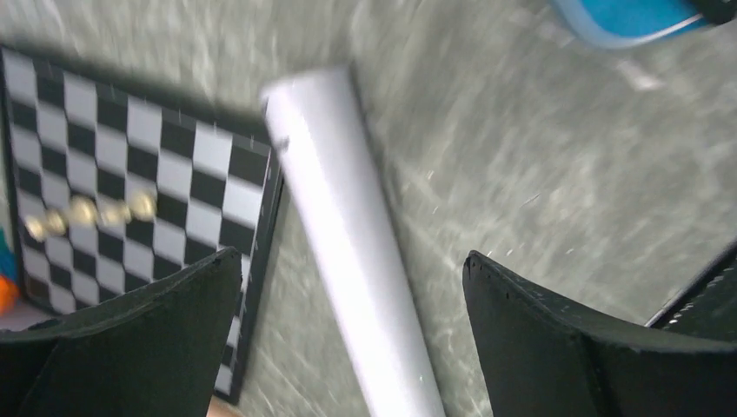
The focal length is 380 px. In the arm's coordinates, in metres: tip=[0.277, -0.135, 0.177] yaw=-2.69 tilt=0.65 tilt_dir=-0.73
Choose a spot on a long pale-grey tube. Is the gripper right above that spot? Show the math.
Long pale-grey tube: at (310, 102)
Where the gripper would land: (417, 175)
Offset right in the image ≈ -0.062 m
Offset up in the image ≈ 0.057 m
Image right, in the arm's axes = (cos(yaw), sin(yaw)) = (cos(-2.69), sin(-2.69)) = (-0.900, -0.436)
Image up, in the arm's axes = (-sin(yaw), cos(yaw)) = (0.436, -0.900)
Move = offset right × image right + offset up × image up = -0.062 × (-0.900, -0.436) + 0.057 × (0.436, -0.900) = (0.081, -0.024) m
New position = tip + move = (0.277, -0.135) + (0.081, -0.024) = (0.358, -0.159) m
Length of the move = √(0.081² + (-0.024)²) = 0.084 m
Lined up (within 0.02 m)? 0.084 ≥ 0.02, so no
